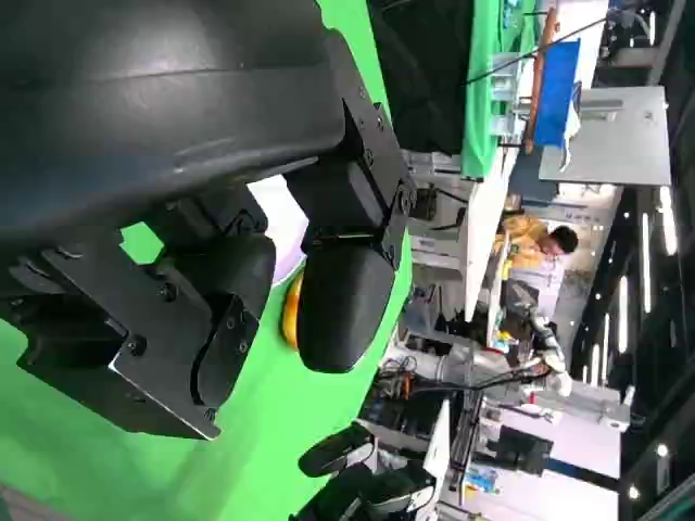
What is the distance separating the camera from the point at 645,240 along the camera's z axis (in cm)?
443.2

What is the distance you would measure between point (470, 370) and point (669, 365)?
101.44 inches

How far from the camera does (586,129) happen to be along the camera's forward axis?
1.40 meters

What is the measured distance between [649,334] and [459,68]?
4.56 m

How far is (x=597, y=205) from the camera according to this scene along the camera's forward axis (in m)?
4.68

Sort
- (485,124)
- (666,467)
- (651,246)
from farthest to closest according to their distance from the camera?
(651,246) > (666,467) > (485,124)

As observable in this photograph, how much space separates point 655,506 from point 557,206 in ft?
9.91

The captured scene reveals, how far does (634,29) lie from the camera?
4185mm

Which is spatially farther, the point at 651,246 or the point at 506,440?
the point at 651,246

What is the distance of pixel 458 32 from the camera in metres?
0.86

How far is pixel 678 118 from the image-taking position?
14.038 feet

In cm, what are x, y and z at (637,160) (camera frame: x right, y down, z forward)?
(85.7, -30.9, 127.5)

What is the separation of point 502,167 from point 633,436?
393.1 cm

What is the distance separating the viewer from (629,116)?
4.540ft

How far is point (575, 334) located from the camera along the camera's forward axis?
4.88 metres

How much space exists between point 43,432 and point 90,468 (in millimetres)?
51

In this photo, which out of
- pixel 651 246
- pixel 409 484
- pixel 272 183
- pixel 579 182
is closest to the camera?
pixel 409 484

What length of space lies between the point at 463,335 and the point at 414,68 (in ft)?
7.81

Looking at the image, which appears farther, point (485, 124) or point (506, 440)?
point (506, 440)

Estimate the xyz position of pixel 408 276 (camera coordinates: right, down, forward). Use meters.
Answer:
(0.115, 0.029, 0.889)

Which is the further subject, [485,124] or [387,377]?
[387,377]

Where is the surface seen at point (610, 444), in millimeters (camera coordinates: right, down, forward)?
(2068, 1472, 3398)

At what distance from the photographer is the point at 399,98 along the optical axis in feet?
3.33
